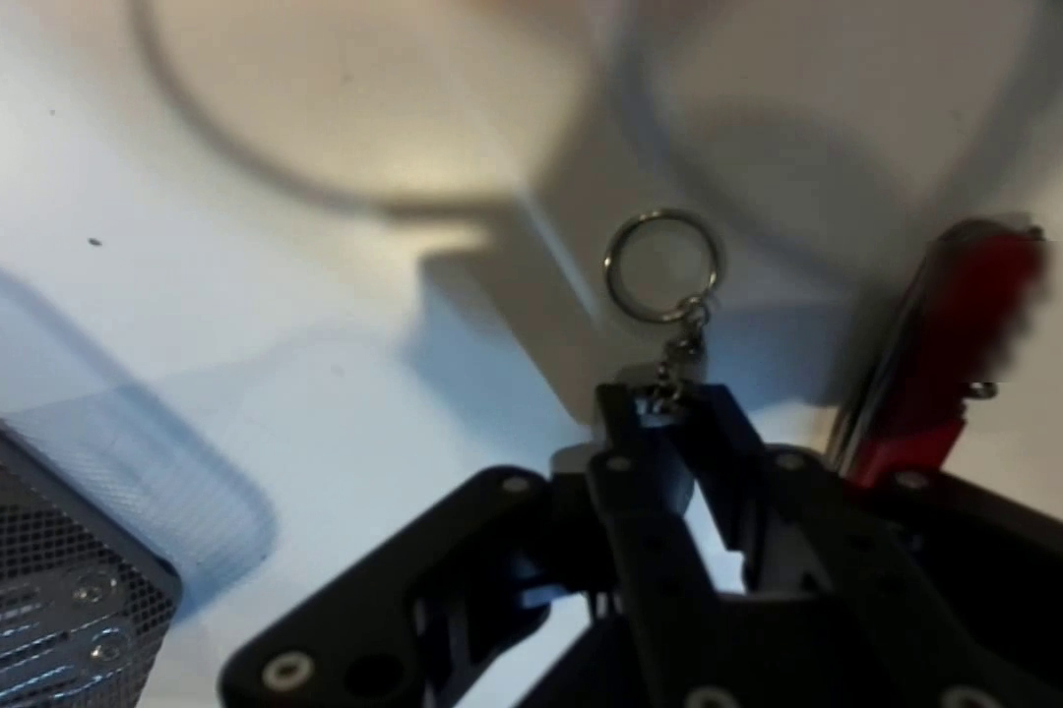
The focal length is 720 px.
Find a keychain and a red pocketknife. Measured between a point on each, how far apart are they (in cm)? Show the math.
Keychain: pixel (687, 332), depth ≈ 16.7 cm
Red pocketknife: pixel (952, 340), depth ≈ 16.0 cm
Gap in the image plane ≈ 5.7 cm
Depth gap = 16.7 - 16.0 = 0.7 cm
Straight-line distance = √(gap in the image plane² + depth gap²) = √(5.7² + 0.7²) = 5.7 cm
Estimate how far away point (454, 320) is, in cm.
16.6
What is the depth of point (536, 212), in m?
0.155
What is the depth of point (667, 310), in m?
0.165
